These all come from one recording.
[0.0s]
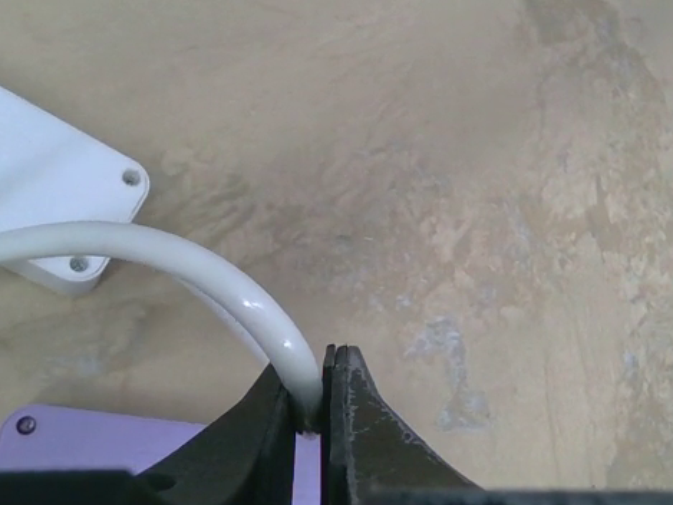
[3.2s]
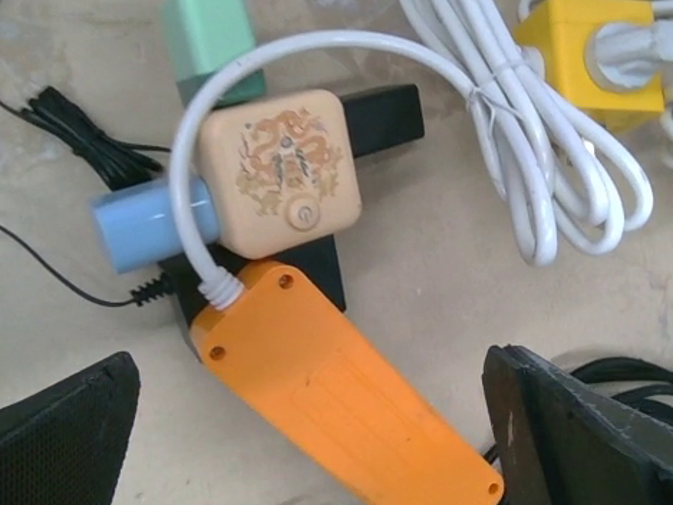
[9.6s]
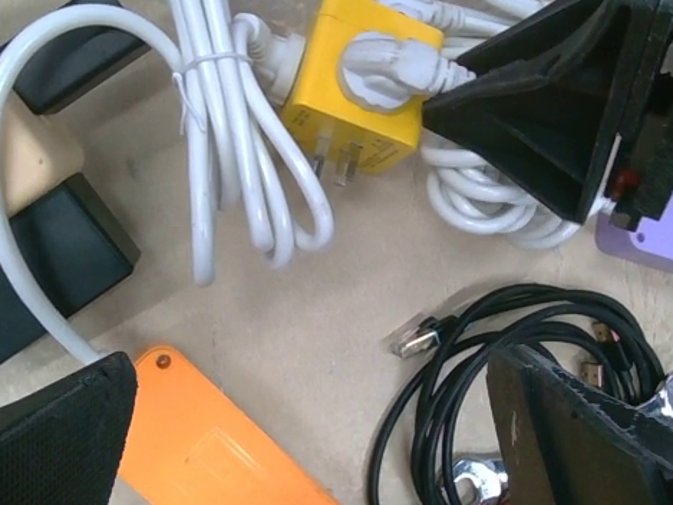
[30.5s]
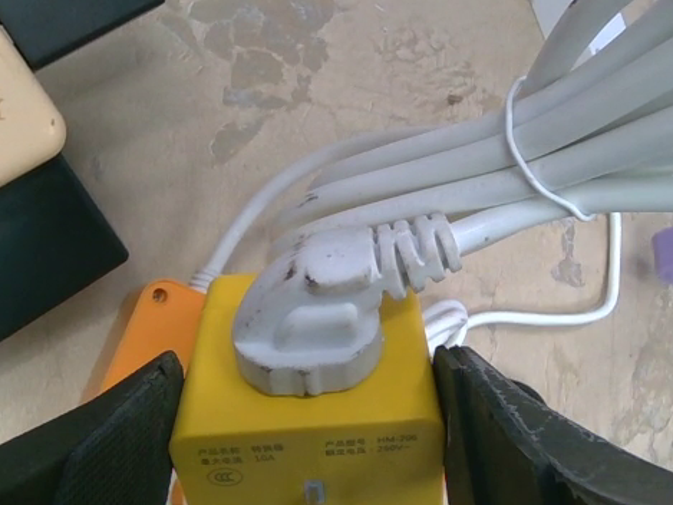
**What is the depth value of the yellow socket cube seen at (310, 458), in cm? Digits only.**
12.4

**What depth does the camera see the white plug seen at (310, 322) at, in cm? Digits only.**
11.7

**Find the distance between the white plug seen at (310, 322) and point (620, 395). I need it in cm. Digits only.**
38.1

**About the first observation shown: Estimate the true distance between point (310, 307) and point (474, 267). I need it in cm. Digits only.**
9.1

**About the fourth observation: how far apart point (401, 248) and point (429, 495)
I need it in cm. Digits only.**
5.7

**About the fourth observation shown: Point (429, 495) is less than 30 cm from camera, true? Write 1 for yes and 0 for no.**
1

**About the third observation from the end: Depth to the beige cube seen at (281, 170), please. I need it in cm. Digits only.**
23.4

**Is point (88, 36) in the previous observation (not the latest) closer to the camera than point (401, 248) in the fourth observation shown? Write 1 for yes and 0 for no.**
0

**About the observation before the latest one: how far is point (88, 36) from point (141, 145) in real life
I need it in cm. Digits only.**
7.8

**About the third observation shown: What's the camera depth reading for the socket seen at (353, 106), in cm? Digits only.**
26.5

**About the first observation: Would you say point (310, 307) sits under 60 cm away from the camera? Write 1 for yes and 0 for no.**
1

